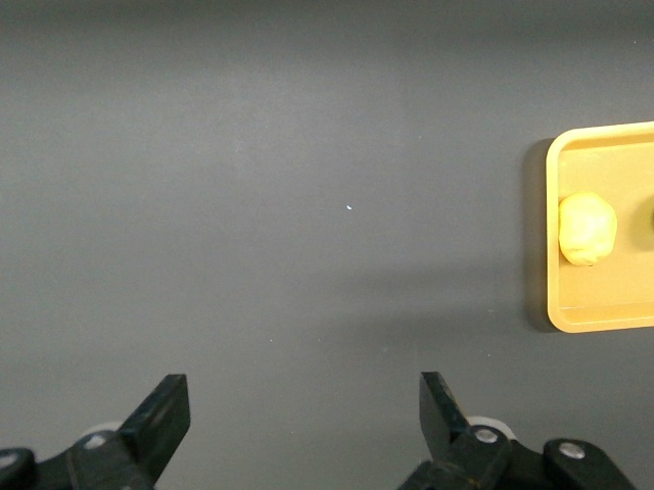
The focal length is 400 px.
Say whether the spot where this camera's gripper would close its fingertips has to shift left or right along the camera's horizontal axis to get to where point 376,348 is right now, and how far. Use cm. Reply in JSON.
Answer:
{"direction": "right", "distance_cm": 7.6}

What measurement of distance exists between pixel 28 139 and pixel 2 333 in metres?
0.277

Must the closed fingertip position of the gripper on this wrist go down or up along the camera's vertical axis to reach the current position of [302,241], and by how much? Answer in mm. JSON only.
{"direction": "up", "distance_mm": 73}

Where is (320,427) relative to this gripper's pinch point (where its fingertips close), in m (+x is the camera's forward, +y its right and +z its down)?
(0.413, -0.004, 0.198)

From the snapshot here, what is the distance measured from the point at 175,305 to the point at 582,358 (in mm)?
580

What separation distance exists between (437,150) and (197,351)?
431 millimetres

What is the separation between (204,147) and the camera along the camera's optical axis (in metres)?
0.518

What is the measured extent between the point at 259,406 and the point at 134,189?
1.151 ft

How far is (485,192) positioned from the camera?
52.2 centimetres

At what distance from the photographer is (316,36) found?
495mm

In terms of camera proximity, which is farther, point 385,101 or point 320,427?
point 320,427

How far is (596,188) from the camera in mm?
514

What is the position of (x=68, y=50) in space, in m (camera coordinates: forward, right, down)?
(0.500, -0.333, -0.254)

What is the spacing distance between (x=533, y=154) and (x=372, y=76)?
0.766 feet

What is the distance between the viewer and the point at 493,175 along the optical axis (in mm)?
519

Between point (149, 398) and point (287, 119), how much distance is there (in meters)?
0.438

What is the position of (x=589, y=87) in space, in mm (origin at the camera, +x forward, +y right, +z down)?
(500, 330, -207)

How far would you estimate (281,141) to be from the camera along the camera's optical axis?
1.691ft

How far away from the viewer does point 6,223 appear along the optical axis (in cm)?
53.6

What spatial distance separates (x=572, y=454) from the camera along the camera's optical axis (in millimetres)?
95

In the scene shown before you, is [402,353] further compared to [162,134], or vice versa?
[402,353]

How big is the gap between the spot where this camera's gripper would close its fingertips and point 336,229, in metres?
0.379

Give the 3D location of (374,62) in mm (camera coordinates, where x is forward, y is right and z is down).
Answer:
(499, 56, -237)

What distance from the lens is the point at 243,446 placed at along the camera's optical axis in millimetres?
584

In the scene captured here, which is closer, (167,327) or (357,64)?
(357,64)
